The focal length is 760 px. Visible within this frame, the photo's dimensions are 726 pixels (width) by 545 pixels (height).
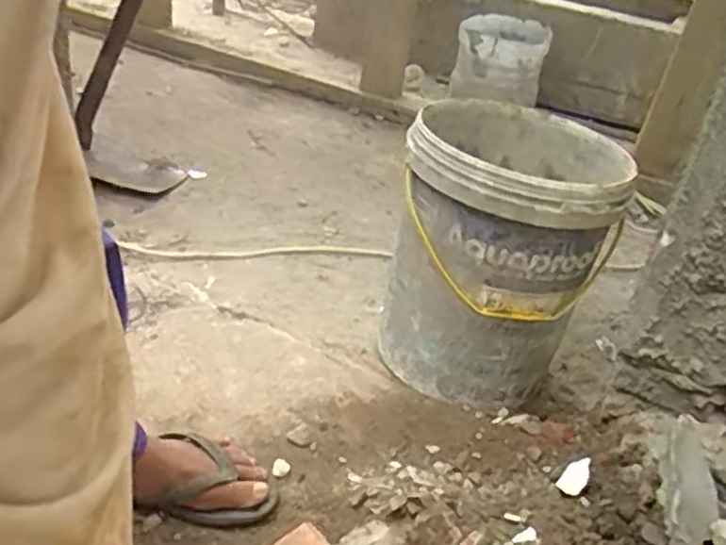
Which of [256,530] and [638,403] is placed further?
[638,403]

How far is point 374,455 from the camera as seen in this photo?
0.973 metres

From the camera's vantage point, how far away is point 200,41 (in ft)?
7.289

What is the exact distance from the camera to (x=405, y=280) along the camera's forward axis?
3.442 feet

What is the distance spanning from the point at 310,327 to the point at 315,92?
1.042 metres

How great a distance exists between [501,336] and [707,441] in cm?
27.6

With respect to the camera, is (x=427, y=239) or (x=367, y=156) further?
(x=367, y=156)

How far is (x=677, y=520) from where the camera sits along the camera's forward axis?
2.533 ft

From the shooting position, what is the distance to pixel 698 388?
91.8 cm

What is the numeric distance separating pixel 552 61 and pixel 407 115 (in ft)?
1.674

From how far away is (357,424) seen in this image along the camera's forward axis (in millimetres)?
1012

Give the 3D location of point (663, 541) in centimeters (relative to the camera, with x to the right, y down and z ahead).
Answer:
(30.9, 27.7, 78.0)

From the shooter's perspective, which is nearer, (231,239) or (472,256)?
(472,256)

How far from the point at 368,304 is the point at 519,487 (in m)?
0.447

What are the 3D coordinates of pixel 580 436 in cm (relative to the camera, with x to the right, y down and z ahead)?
(29.4, 22.1, 102.3)

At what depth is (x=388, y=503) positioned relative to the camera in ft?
2.882

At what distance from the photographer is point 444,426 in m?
1.020

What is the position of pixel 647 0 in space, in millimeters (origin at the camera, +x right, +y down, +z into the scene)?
(850, -813, 2263)

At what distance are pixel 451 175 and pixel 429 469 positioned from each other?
1.208 ft

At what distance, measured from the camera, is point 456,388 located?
3.510 ft

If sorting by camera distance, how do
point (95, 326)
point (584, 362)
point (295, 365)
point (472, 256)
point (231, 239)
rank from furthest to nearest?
point (231, 239) > point (584, 362) > point (295, 365) > point (472, 256) > point (95, 326)

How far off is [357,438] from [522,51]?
135.9 cm

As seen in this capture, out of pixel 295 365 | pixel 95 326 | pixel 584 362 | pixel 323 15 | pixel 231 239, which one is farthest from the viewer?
pixel 323 15
